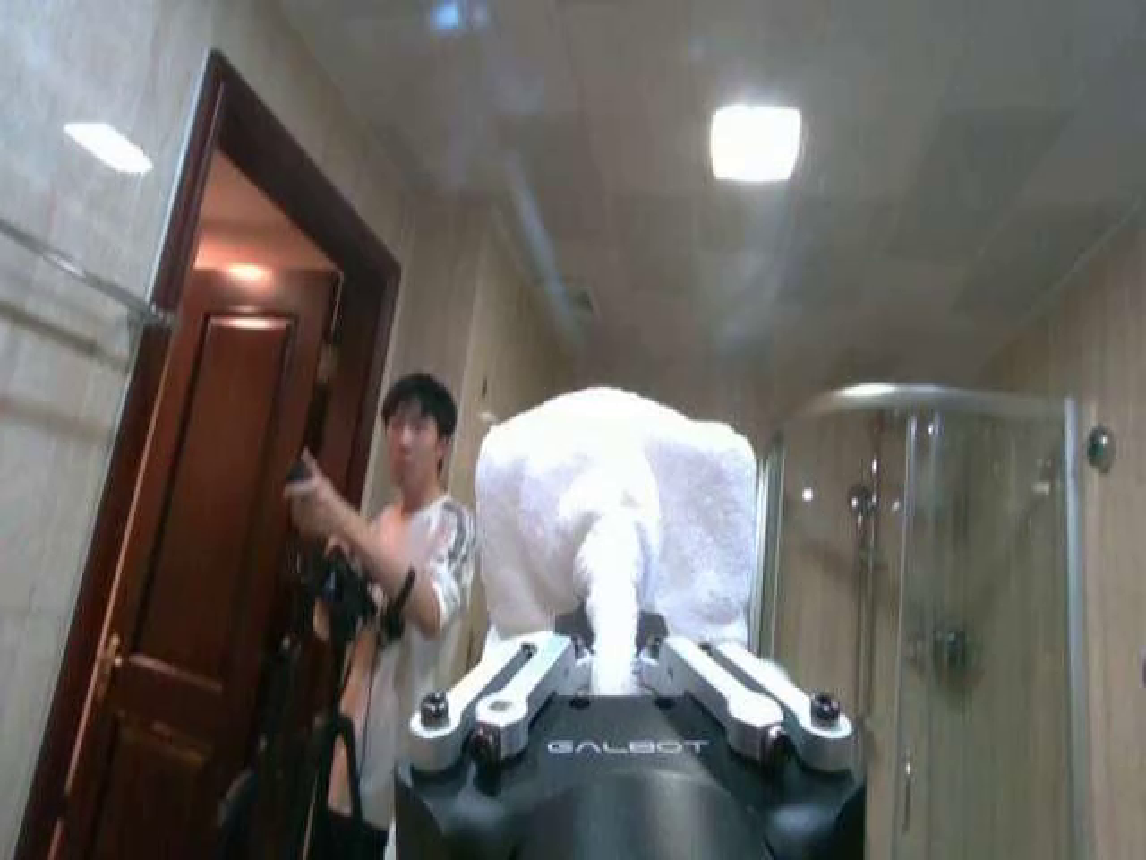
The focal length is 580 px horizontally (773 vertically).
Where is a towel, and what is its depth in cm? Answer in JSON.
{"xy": [618, 516], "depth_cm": 21.0}
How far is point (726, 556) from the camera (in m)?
0.243
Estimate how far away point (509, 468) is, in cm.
24.2
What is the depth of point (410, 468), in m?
1.486
